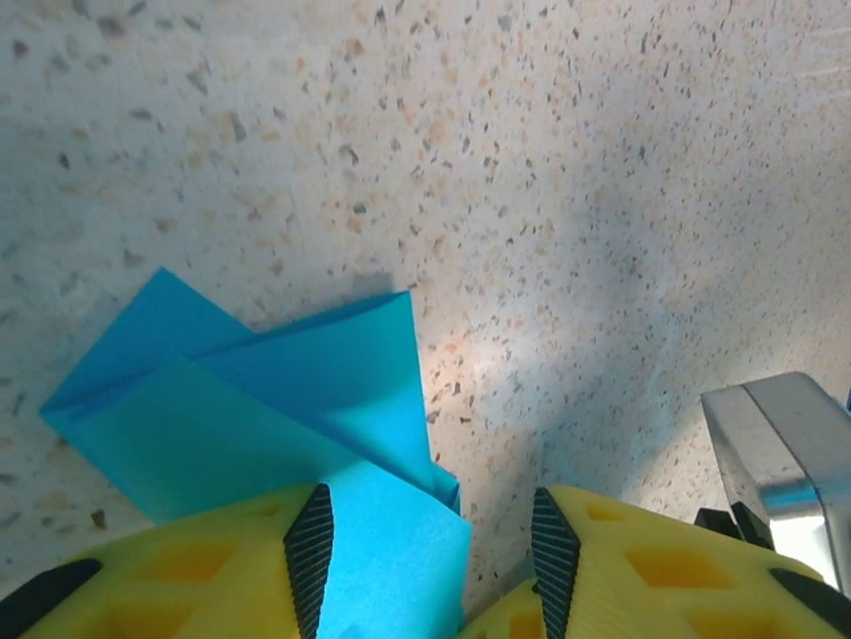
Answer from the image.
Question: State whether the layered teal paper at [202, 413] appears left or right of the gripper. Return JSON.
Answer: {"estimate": "left"}

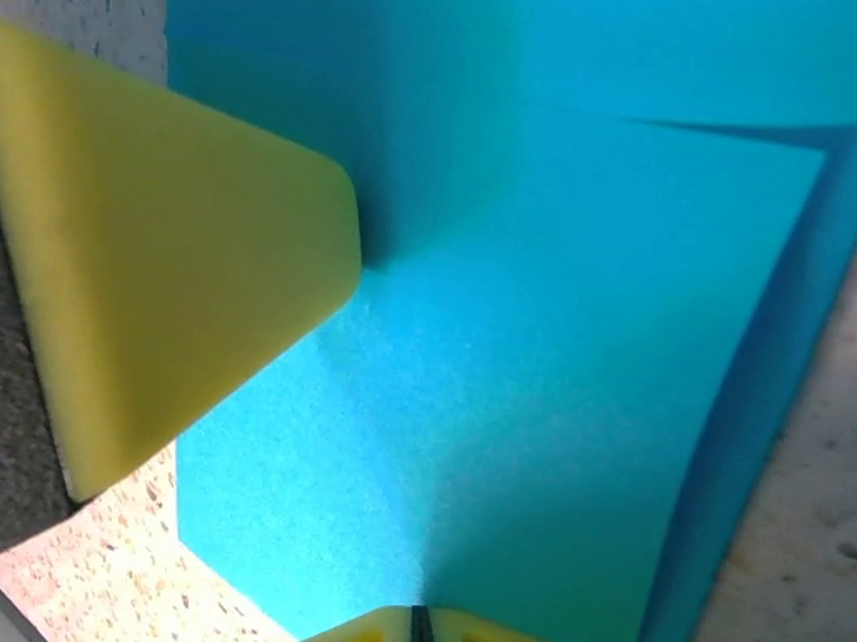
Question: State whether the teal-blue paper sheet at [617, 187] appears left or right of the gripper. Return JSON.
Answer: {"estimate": "right"}

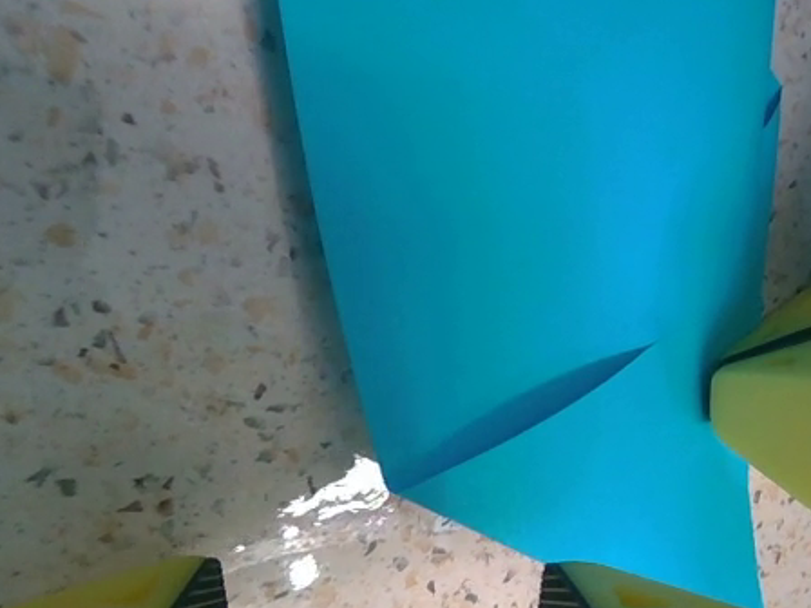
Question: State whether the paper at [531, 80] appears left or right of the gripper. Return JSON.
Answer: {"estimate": "right"}

